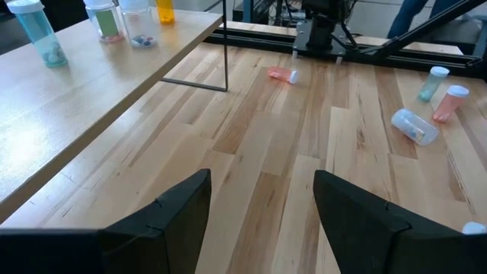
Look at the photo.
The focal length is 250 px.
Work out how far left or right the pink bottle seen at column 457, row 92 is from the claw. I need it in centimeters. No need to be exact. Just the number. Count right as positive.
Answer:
33
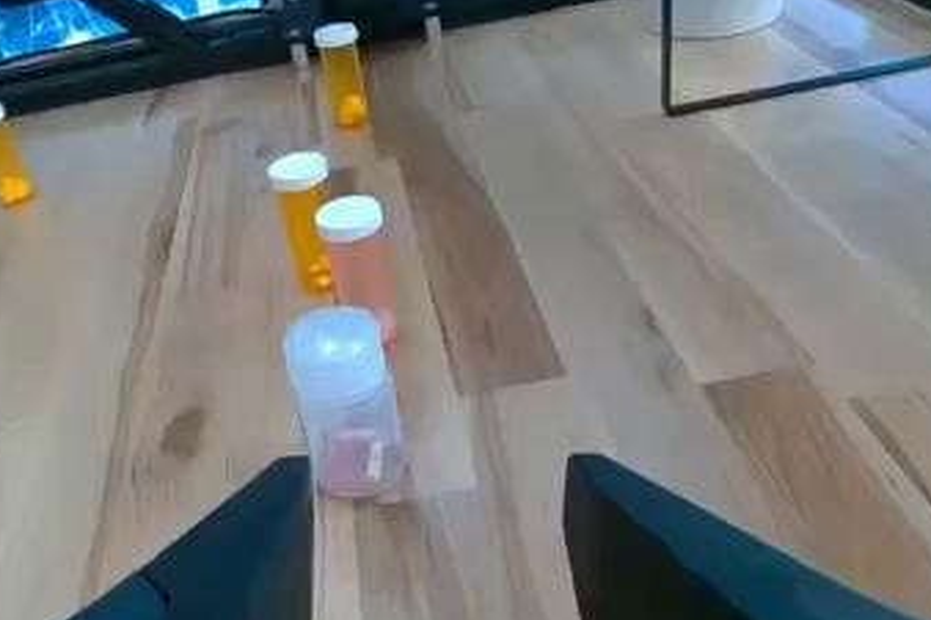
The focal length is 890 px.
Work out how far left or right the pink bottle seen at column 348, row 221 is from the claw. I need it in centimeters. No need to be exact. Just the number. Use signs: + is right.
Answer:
-2
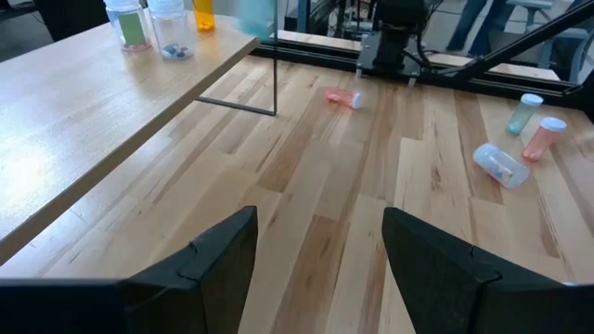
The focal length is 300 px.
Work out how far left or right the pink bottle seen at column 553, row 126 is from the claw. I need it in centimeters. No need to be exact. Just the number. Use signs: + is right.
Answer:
32
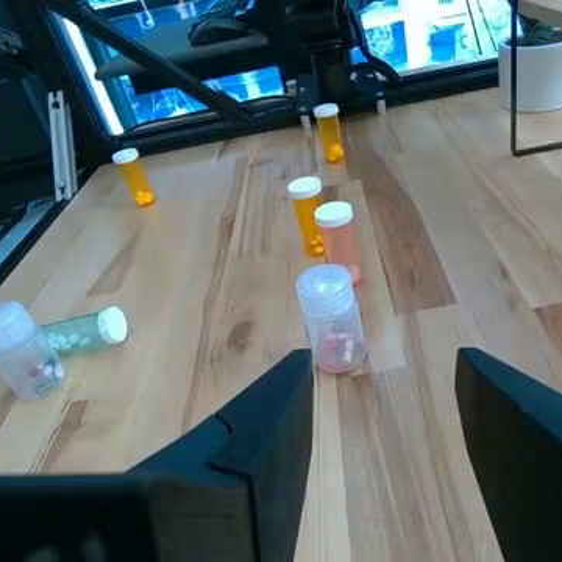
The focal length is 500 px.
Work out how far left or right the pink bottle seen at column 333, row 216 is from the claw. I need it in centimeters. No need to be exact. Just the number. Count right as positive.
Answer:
-2
